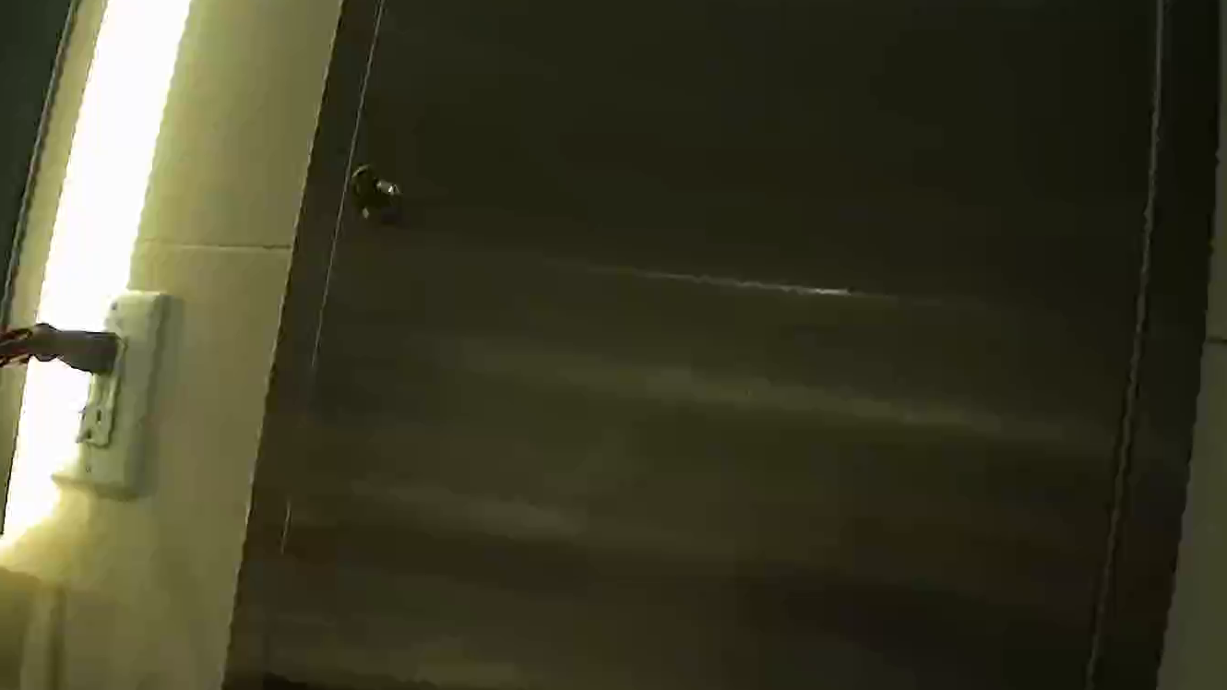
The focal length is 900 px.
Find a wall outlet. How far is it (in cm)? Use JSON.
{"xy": [106, 458], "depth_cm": 50.3}
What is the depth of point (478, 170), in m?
0.44
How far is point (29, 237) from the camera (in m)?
0.48
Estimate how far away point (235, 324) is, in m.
0.49
